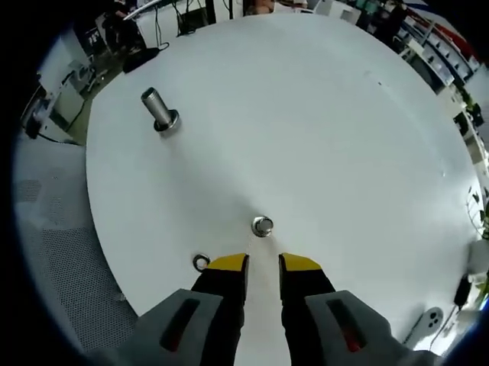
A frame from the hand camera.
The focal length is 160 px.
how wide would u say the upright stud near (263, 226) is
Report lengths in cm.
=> Maybe 2.0 cm.
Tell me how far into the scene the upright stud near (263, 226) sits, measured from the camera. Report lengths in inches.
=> I'd estimate 5.7 in.
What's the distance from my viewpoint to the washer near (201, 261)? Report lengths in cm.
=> I'd estimate 13.7 cm.
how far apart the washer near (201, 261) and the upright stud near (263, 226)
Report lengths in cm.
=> About 7.0 cm, straight-line.
